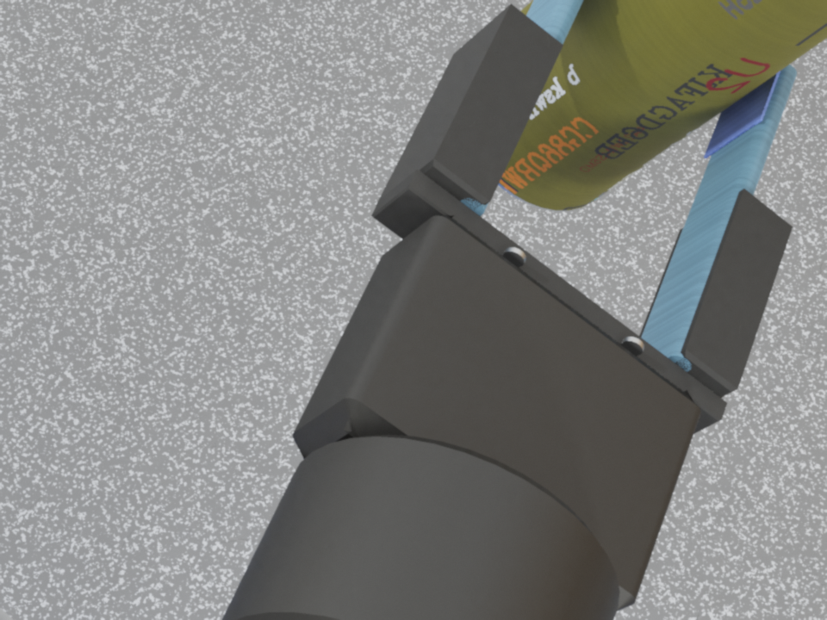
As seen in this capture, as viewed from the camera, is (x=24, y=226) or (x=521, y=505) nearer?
(x=521, y=505)

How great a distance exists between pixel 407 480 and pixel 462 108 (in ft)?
0.324

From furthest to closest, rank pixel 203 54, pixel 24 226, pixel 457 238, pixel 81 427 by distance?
pixel 203 54, pixel 24 226, pixel 81 427, pixel 457 238

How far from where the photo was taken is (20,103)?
6.048ft

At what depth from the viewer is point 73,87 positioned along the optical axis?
186.1 cm

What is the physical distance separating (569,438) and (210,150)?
1442 mm

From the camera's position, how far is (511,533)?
376 mm

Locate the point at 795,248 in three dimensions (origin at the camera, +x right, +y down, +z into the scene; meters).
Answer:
(0.350, -0.056, 1.844)

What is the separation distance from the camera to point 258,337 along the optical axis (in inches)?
67.91

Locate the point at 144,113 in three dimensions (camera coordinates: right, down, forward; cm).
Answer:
(-24.8, -18.1, 185.3)

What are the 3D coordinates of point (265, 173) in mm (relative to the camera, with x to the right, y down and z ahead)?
(-134, -124, 1828)

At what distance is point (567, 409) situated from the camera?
424 mm

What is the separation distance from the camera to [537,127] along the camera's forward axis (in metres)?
0.521

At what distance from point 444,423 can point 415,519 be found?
3.6cm

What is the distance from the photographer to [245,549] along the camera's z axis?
5.276 ft

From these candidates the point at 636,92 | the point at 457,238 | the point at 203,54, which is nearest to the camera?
the point at 457,238

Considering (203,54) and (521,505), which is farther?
(203,54)

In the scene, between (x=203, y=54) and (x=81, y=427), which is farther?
(x=203, y=54)

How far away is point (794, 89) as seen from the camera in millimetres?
1957

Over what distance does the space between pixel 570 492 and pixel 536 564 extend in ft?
0.139

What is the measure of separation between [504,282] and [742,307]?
0.067 m

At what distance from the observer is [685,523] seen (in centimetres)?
166.5

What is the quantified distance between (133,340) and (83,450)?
0.378ft
